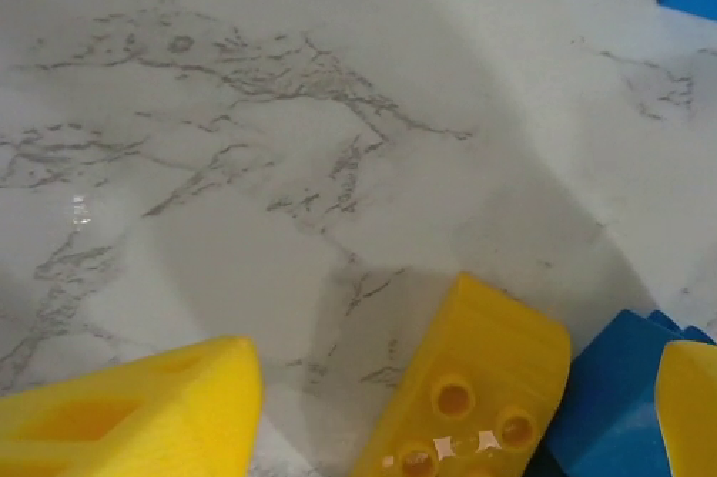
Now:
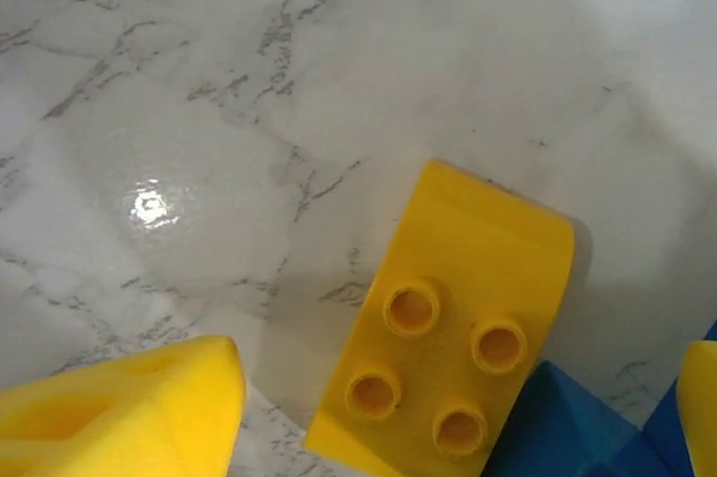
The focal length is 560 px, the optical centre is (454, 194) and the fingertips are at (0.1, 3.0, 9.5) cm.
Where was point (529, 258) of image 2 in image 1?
[539, 360]
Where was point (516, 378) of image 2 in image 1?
[526, 455]
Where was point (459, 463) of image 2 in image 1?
out of view
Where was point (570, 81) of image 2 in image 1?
[573, 217]
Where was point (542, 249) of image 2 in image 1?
[549, 353]
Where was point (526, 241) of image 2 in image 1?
[537, 346]
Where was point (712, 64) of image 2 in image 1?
[677, 211]
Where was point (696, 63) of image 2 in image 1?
[666, 210]
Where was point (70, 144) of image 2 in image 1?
[162, 239]
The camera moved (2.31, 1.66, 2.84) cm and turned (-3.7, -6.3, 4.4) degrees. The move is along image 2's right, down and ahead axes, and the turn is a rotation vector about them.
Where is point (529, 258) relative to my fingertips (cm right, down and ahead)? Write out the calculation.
Same point in image 1: (539, 360)
Lens distortion: small
Without the rotation = (539, 360) rotated by (3.7, 6.3, -4.4) degrees = (613, 315)
Disparity in x = 613 - 529 = 84 px
Pixels from centre = 613 - 454 = 159 px
Depth = (focal length * move right - pixels from centre * move ahead) / disparity = (560 * 2.31 - 159 * 2.84) / 84 = (1293.6 - 451.56) / 84 = 842.04 / 84 = 10.0 cm
Right of the camera = (x - centre x) * depth / focal length = (529 - 454) * 10.0 / 560 = 1.3 cm
Down from the camera = (y - centre y) * depth / focal length = (258 - 194) * 10.0 / 560 = 1.1 cm
From the fingertips = (right, down, depth) - fingertips = (1.3, 1.1, 10.0) - (0.1, 3.0, 9.5) = (1.2, -1.9, 0.5) cm
Would the fingertips close on that exact spot? maybe
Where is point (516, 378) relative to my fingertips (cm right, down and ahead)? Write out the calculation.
Same point in image 1: (526, 455)
Lens distortion: small
Without the rotation = (526, 455) rotated by (3.7, 6.3, -4.4) degrees = (605, 409)
Disparity in x = 605 - 516 = 89 px
Pixels from centre = 605 - 454 = 151 px
Depth = (focal length * move right - pixels from centre * move ahead) / disparity = (560 * 2.31 - 151 * 2.84) / 89 = (1293.6 - 428.84) / 89 = 864.76 / 89 = 9.7 cm
Right of the camera = (x - centre x) * depth / focal length = (516 - 454) * 9.7 / 560 = 1.1 cm
Down from the camera = (y - centre y) * depth / focal length = (378 - 194) * 9.7 / 560 = 3.2 cm
From the fingertips = (right, down, depth) - fingertips = (1.1, 3.2, 9.7) - (0.1, 3.0, 9.5) = (1.0, 0.2, 0.2) cm
Would the fingertips close on that exact spot? yes
